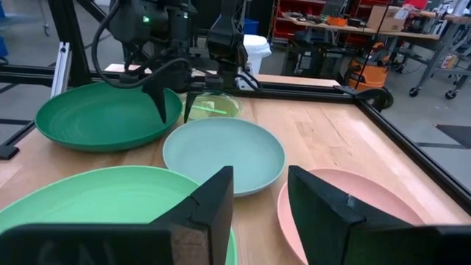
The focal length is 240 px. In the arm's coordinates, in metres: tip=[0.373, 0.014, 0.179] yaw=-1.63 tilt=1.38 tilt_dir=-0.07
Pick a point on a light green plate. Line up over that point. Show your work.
Light green plate: at (120, 194)
Spot straight below the gripper: below the image
Offset right in the image ≈ -0.143 m
Offset up in the image ≈ 0.127 m
Image right, in the arm's axes = (cos(yaw), sin(yaw)) = (cos(-1.63), sin(-1.63)) = (-0.059, -0.998)
Image up, in the arm's axes = (-sin(yaw), cos(yaw)) = (0.998, -0.059)
Move = offset right × image right + offset up × image up = -0.143 × (-0.059, -0.998) + 0.127 × (0.998, -0.059) = (0.135, 0.135) m
Goal = tip + move = (0.373, 0.014) + (0.135, 0.135) = (0.508, 0.149) m
Length of the move = √(0.135² + 0.135²) = 0.191 m
Already lined up (within 0.02 m)? 0.191 ≥ 0.02, so no
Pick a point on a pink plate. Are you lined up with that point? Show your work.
Pink plate: at (350, 182)
Spot straight below the gripper: below the image
Offset right in the image ≈ 0.182 m
Offset up in the image ≈ 0.193 m
Image right, in the arm's axes = (cos(yaw), sin(yaw)) = (cos(-1.63), sin(-1.63)) = (-0.059, -0.998)
Image up, in the arm's axes = (-sin(yaw), cos(yaw)) = (0.998, -0.059)
Move = offset right × image right + offset up × image up = 0.182 × (-0.059, -0.998) + 0.193 × (0.998, -0.059) = (0.182, -0.193) m
Goal = tip + move = (0.373, 0.014) + (0.182, -0.193) = (0.555, -0.179) m
Length of the move = √(0.182² + (-0.193)²) = 0.265 m
Lined up (within 0.02 m)? 0.265 ≥ 0.02, so no
